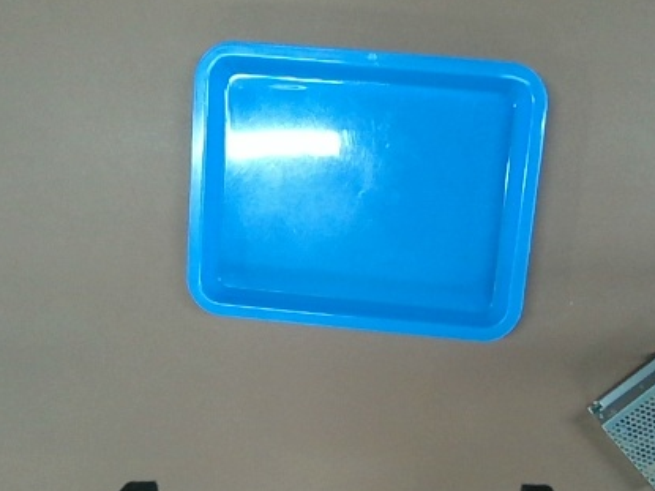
How far off is the blue tray at x=202, y=187 from whoever took this picture, in mm?
around 618 mm
Which would the camera see as farther away: the spot at x=504, y=316 or the spot at x=116, y=386?
the spot at x=116, y=386
Measure the straight-line distance from the spot at x=70, y=359 to the spot at x=98, y=341. Answer in mm.
around 39 mm
Checking: how far is the spot at x=179, y=409 from my camera right now, in mm?
around 669 mm
depth of the spot at x=98, y=341
Answer in mm.
around 673 mm
